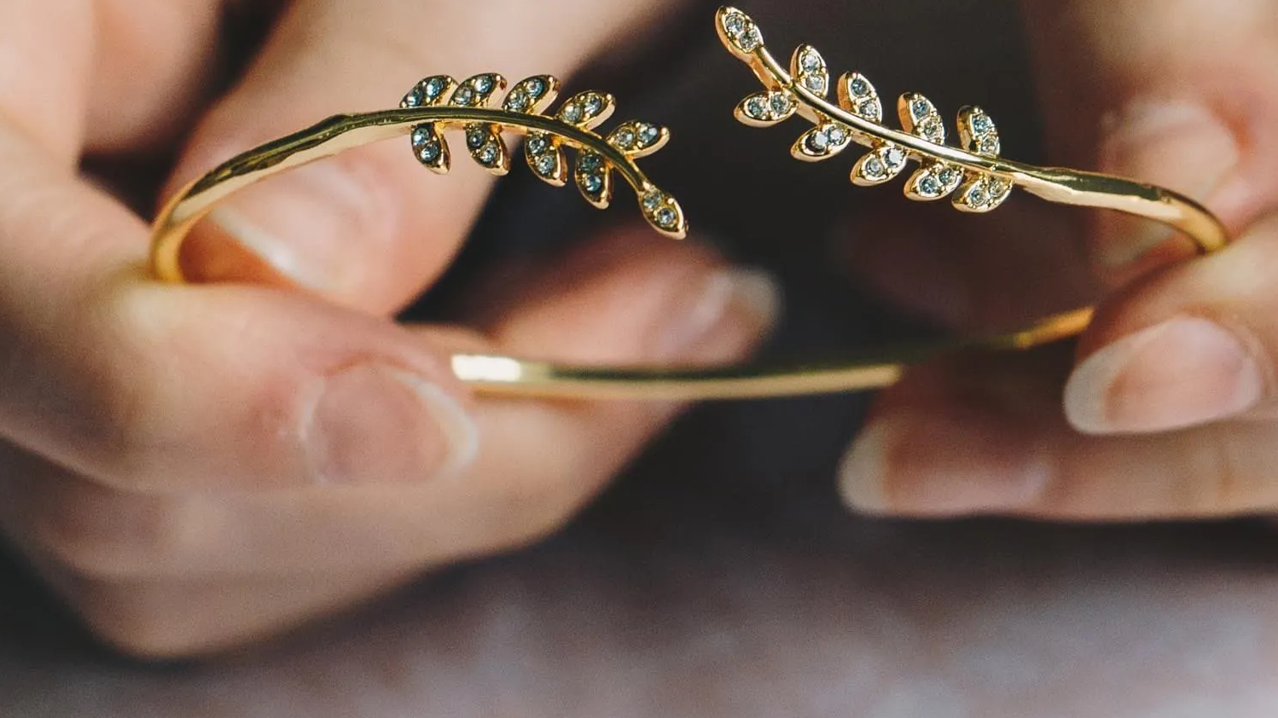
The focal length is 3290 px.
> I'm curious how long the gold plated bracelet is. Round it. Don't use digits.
seven centimetres
